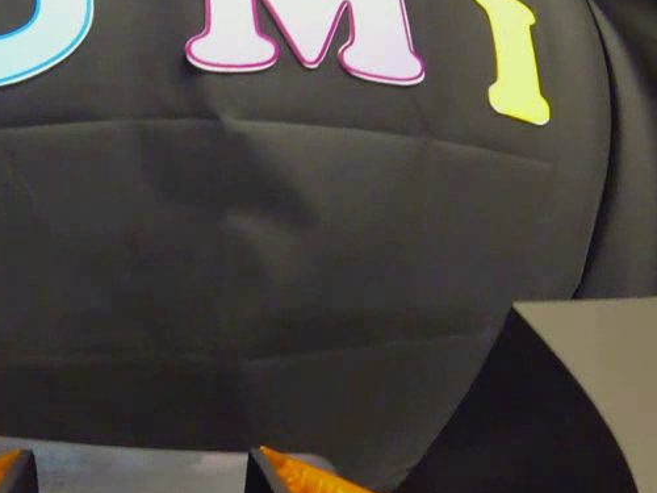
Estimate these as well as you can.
Question: Any black cloth wall in view?
Answer: Yes

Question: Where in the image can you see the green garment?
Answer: Not in the image

Question: Let me know the depth of pixel (x=126, y=387).
Answer: 59.8 centimeters

